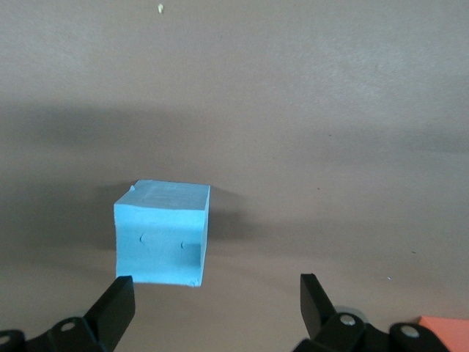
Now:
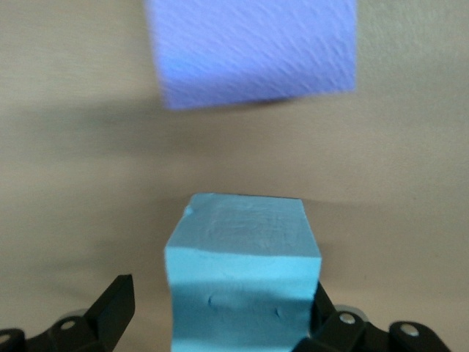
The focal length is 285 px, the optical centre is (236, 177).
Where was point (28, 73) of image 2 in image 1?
[432, 115]
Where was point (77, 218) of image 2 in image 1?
[409, 208]
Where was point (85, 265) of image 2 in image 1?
[396, 241]
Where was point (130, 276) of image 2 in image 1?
on the gripper
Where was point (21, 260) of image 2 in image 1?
[354, 233]
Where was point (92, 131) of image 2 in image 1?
[450, 156]
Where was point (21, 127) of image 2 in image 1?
[408, 145]
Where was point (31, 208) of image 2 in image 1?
[382, 198]
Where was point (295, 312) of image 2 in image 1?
moved
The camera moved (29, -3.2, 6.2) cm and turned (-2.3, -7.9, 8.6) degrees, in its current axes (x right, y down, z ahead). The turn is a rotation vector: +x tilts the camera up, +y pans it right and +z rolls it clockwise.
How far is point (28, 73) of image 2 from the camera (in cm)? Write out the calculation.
In image 1: (432, 115)
Lens distortion: small
With the camera's turn undone = (432, 115) rotated by (2.3, 7.9, -8.6) degrees = (485, 60)
Parallax in x = 485 − 28 = 457 px
Pixels from centre = 485 − 236 = 249 px
Depth = (focal length × move right − pixels from centre × move ahead) ÷ parallax = (285 × 29 − 249 × 6.2) ÷ 457 = (8265 − 1543.8) ÷ 457 = 6721.2 ÷ 457 = 14.7 cm
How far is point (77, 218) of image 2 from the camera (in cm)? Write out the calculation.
In image 1: (409, 208)
Lens distortion: small
With the camera's turn undone = (409, 208) rotated by (2.3, 7.9, -8.6) degrees = (470, 167)
Parallax in x = 470 − 77 = 393 px
Pixels from centre = 470 − 236 = 234 px
Depth = (focal length × move right − pixels from centre × move ahead) ÷ parallax = (285 × 29 − 234 × 6.2) ÷ 393 = (8265 − 1450.8) ÷ 393 = 6814.2 ÷ 393 = 17.3 cm
